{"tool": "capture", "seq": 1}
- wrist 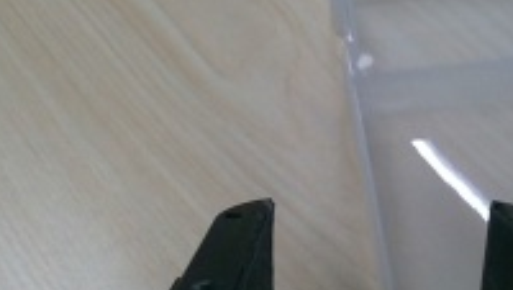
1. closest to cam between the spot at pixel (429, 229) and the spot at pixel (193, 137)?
The spot at pixel (429, 229)
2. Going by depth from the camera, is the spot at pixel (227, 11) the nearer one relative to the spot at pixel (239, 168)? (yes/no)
No
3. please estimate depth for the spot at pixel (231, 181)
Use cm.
15.7 centimeters
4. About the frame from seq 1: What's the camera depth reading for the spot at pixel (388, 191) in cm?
15.0 centimeters
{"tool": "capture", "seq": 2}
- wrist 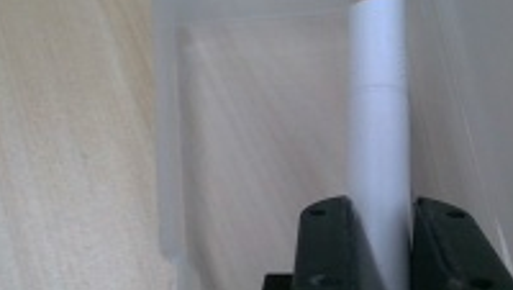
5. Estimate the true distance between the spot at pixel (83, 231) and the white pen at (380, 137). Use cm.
8.6 centimeters
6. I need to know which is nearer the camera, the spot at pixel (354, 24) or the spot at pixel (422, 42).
The spot at pixel (354, 24)
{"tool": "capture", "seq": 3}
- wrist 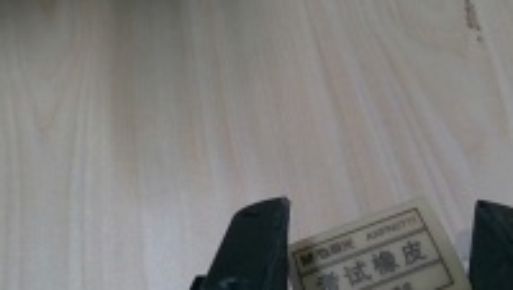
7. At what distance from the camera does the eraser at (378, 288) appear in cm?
8.6 centimeters
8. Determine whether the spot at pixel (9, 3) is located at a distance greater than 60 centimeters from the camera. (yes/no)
No
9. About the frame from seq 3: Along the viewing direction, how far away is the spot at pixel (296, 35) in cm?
26.6 centimeters
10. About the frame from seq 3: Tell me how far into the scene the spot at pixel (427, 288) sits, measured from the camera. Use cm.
8.4 centimeters
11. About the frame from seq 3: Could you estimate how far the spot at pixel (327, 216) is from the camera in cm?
21.2 centimeters
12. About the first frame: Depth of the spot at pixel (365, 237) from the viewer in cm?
14.4 centimeters
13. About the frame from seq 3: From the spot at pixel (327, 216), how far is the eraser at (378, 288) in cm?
12.6 centimeters
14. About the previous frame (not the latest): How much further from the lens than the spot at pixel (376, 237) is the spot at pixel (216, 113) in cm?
7.2 centimeters
